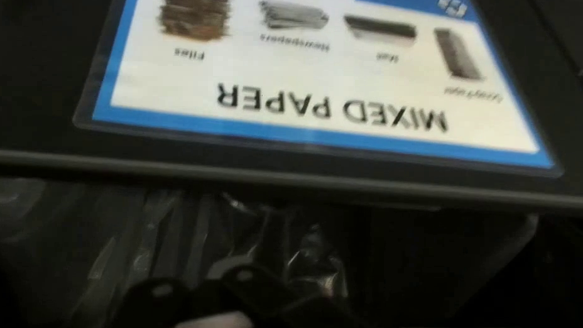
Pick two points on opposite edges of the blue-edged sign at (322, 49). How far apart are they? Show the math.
True span ≈ 27.4 cm
Edges: (118, 24), (506, 73)
Span in pixels = √((506 − 118)² + (73 − 24)²) = 391 px
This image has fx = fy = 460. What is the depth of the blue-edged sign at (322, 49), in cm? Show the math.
Depth = focal length × true span / span in pixels = 460 × 27.4 / 391 = 32.2 cm
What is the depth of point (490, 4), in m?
0.422
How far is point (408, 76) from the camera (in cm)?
31.9
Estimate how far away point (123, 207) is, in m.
0.475
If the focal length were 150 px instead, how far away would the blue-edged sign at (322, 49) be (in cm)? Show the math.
Depth = focal length × true span / span in pixels = 150 × 27.4 / 391 = 10.5 cm
